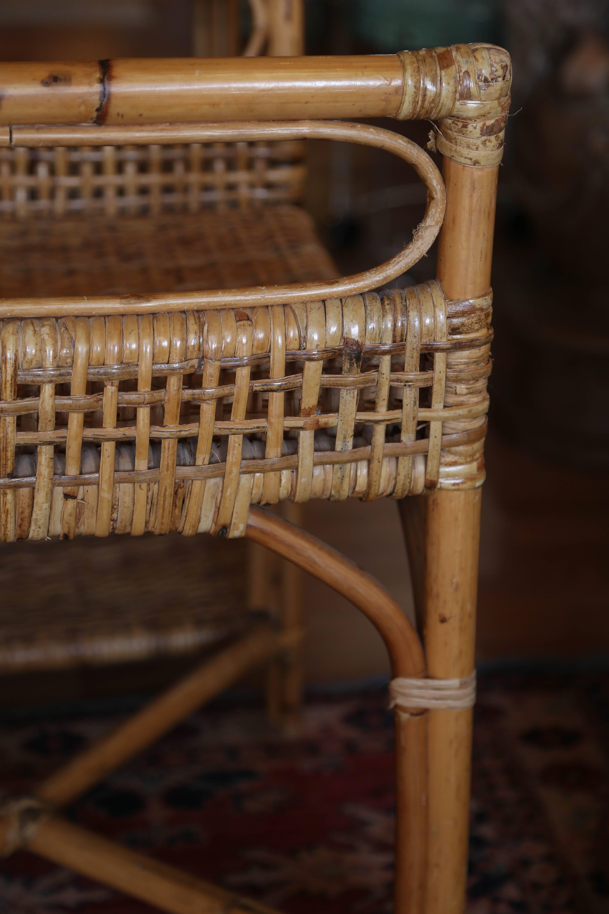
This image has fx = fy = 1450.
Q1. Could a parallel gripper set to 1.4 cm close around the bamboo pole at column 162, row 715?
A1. Nope

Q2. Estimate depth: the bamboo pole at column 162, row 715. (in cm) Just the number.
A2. 128

